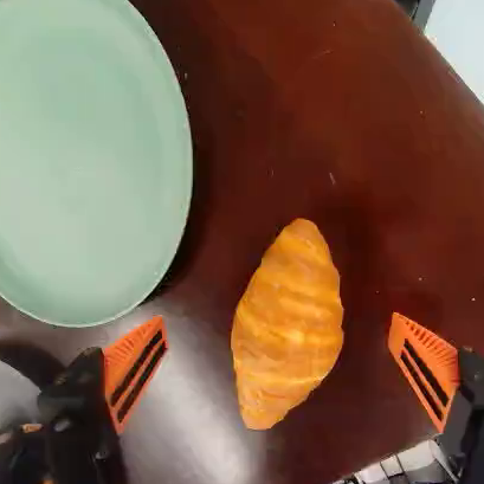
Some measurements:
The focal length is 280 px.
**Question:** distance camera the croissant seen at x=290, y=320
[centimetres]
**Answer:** About 15.4 cm from the camera.

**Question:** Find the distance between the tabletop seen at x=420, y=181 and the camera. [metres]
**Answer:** Looks like 0.163 m.

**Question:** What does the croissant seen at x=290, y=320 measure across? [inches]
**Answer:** 2.6 in or so.

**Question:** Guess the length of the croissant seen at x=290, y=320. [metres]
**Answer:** Maybe 0.118 m.

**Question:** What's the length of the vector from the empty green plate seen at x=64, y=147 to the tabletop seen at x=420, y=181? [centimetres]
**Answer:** My estimate is 25.5 cm.

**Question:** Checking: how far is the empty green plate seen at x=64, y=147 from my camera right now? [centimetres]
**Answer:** It's 21.4 cm away.

